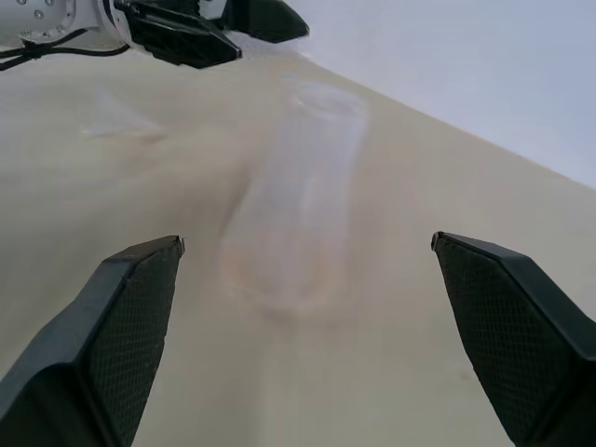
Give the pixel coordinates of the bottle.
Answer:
[304, 195]

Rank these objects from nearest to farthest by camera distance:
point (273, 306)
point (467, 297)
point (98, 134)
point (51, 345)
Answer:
point (51, 345), point (467, 297), point (273, 306), point (98, 134)

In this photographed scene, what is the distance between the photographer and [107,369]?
6.1 cm

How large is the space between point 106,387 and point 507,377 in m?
0.073

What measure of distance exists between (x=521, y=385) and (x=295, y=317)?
18.6 centimetres

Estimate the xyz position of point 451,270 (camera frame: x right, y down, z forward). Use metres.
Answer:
(0.040, 0.012, 0.092)

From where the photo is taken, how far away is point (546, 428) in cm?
6.1

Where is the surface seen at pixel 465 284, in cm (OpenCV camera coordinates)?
(4.0, 1.4, 8.5)

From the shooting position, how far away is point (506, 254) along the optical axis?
0.243 feet

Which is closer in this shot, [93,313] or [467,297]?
[93,313]

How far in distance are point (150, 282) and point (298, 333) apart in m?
0.168

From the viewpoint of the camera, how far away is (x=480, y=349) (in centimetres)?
7.9

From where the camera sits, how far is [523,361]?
6.6cm

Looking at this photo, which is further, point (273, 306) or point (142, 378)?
point (273, 306)

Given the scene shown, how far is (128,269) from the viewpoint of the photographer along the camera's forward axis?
71 mm

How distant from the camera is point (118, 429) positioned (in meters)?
0.065

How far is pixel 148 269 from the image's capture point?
77 mm
